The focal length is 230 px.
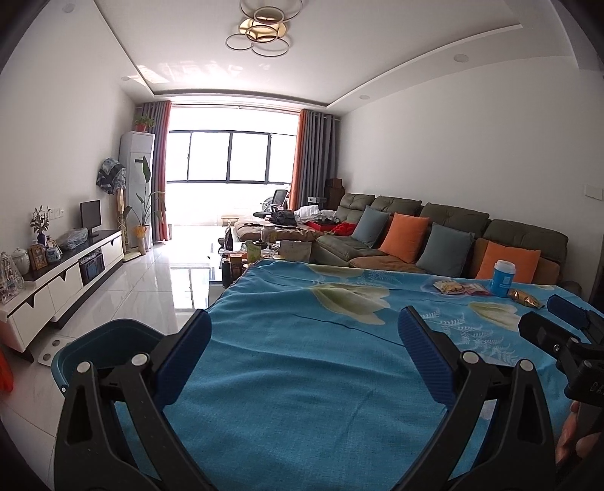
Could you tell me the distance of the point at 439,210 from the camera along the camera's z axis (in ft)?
5.74

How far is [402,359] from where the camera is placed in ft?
0.72

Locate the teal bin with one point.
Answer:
[110, 342]

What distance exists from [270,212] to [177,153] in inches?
94.63

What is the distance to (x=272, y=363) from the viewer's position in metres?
0.21

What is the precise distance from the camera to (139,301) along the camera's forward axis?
1.50 m

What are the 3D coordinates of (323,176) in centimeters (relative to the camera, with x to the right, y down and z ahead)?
(31.4, -113.2, 381.2)

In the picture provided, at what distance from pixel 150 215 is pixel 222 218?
1831 mm

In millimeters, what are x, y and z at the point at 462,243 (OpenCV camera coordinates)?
(1079, 2, 1321)

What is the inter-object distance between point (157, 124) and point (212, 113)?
1.14 m

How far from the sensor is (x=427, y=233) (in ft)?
5.55

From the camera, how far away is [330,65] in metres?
2.03

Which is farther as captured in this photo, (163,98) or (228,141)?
(228,141)

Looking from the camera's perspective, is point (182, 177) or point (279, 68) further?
point (182, 177)

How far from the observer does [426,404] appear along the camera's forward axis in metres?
0.15

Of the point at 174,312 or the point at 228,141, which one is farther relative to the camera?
the point at 228,141

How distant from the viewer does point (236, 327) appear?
26.2cm

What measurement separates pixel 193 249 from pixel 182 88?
2.44 m
